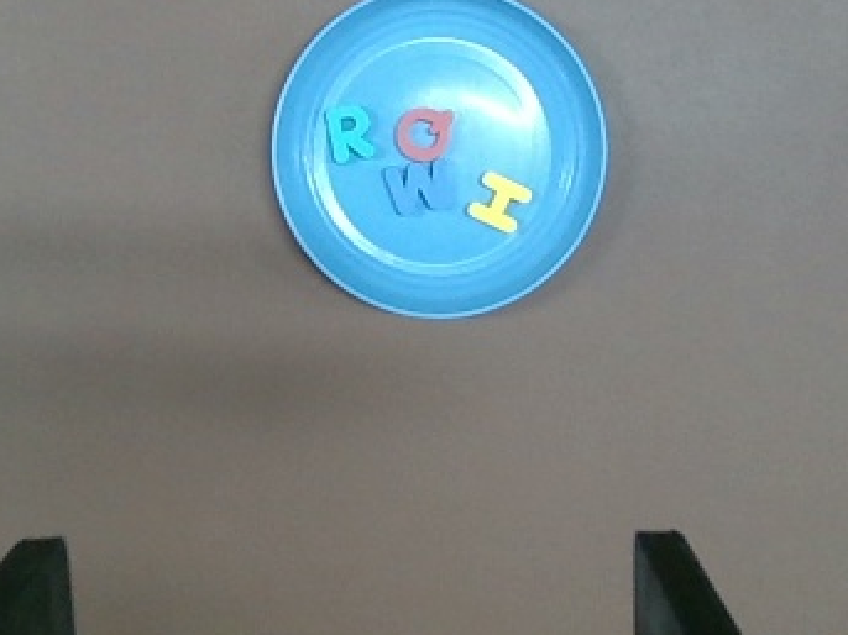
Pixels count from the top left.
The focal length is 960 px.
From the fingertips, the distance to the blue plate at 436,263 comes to 42 cm.
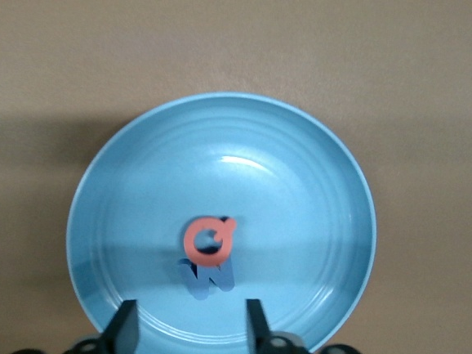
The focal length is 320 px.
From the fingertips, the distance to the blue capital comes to 6 cm.
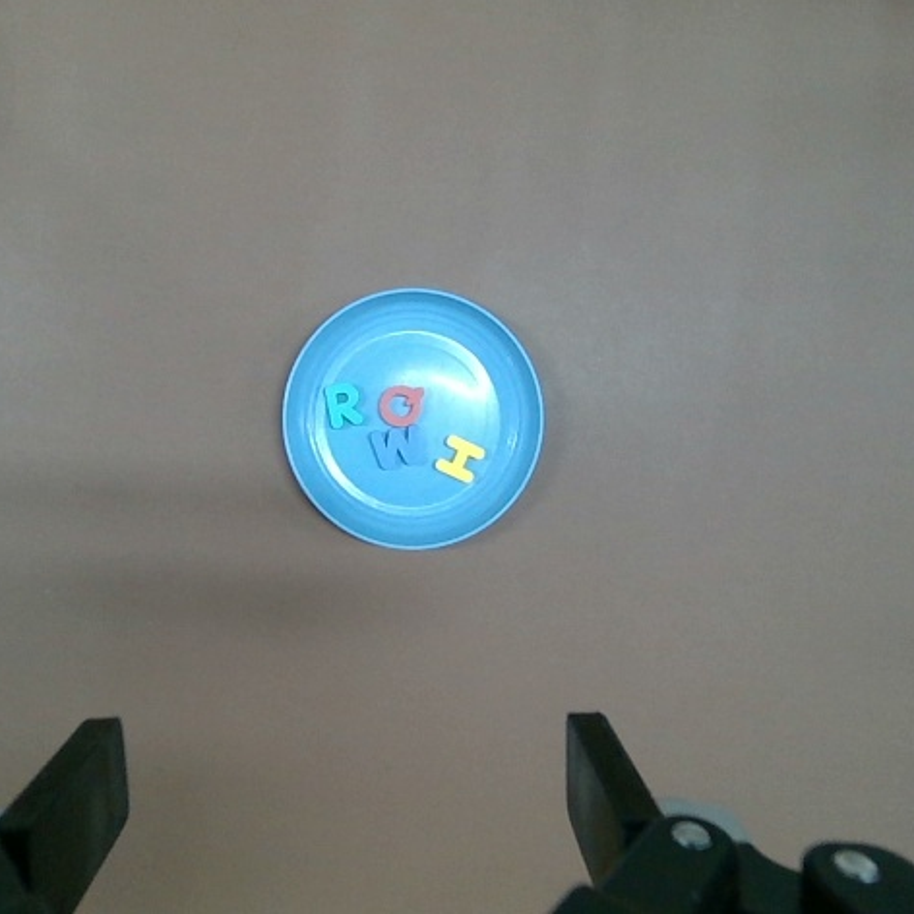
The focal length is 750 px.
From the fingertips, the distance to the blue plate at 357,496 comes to 42 cm.
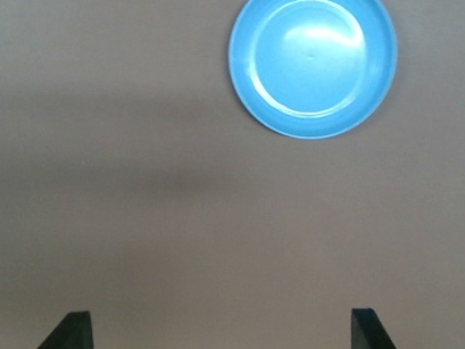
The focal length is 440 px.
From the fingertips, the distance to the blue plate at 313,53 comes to 42 cm.
